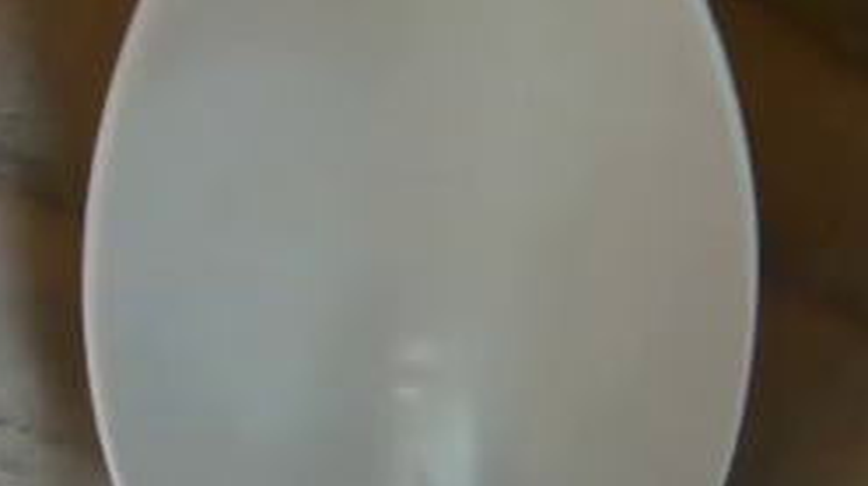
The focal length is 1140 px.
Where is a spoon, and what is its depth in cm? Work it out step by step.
Location: (421, 291)
Edges: (96, 400), (740, 400)
Size in pixels = 740 - 96 = 644 px
Actual size ~ 4.2 cm
Distance from the camera = focal length * actual size / size in pixels = 1140 * 4.2 / 644 = 7.4 cm
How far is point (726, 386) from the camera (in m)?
0.073
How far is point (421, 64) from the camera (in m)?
0.065
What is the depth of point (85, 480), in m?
0.081
